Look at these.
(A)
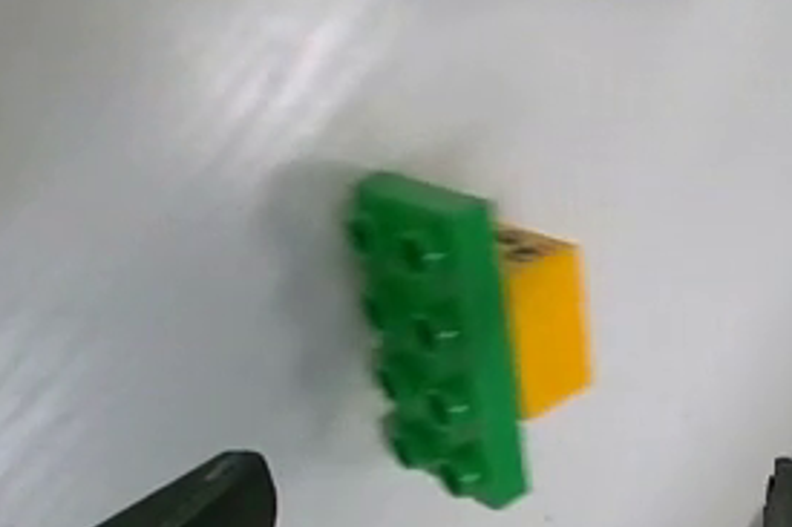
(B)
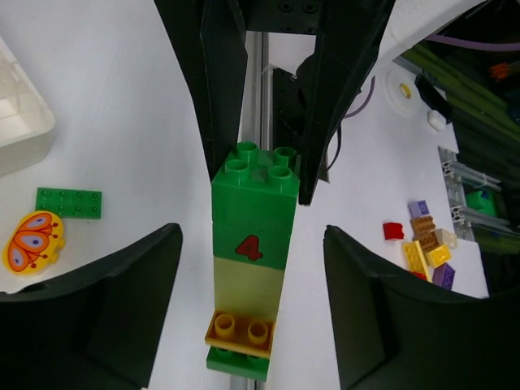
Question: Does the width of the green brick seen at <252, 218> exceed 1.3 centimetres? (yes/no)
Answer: yes

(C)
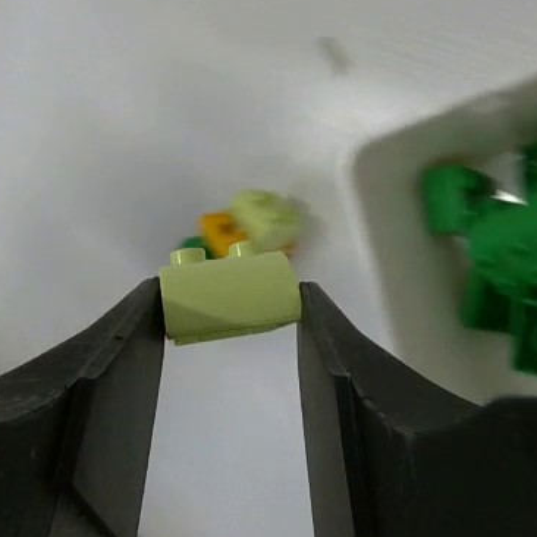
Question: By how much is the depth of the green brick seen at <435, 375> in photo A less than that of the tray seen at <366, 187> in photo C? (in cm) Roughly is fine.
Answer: 4 centimetres

